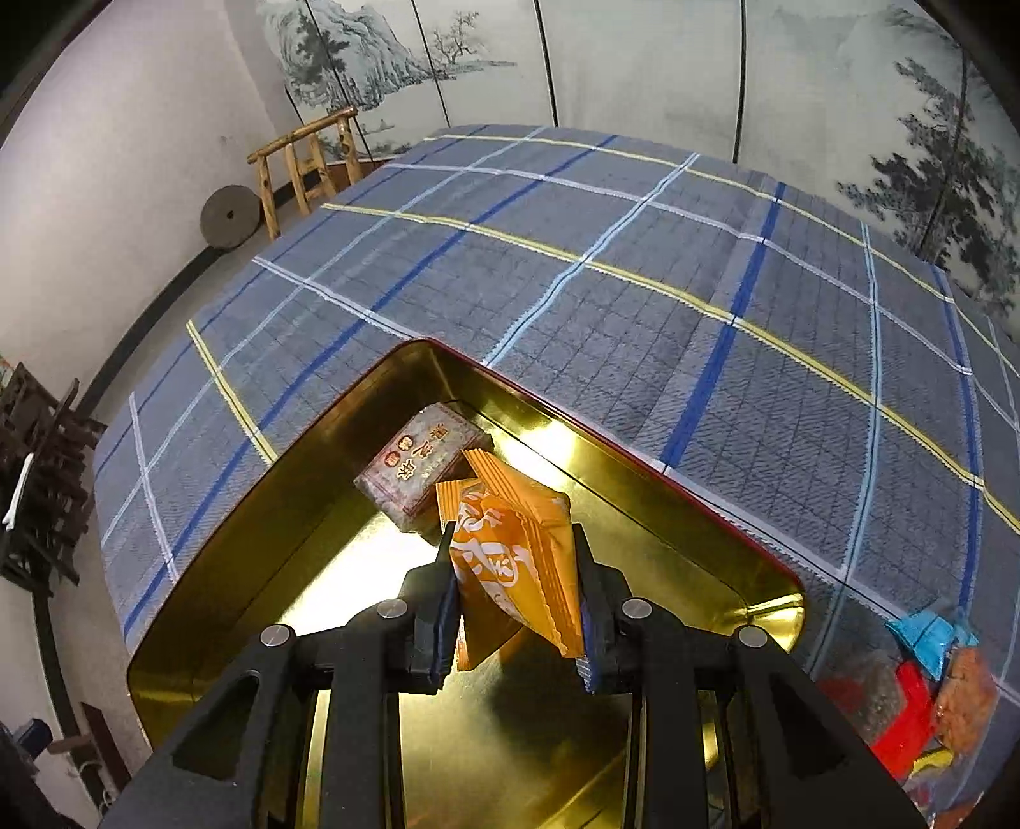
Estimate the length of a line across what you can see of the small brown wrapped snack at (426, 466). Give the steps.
Physical size ≈ 5.1 cm
Opposite edges: (383, 513), (469, 420)
Size in the image = sqrt((469 - 383)^2 + (513 - 420)^2) = 127 px
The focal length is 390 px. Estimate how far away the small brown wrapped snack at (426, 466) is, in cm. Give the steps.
Distance from the camera = focal length * physical size / size in the image = 390 * 5.1 / 127 = 15.7 cm
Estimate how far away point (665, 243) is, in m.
0.242
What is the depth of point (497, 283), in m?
0.241
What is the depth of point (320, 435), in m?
0.142
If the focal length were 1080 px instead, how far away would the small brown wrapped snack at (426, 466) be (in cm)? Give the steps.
Distance from the camera = focal length * physical size / size in the image = 1080 * 5.1 / 127 = 43.4 cm
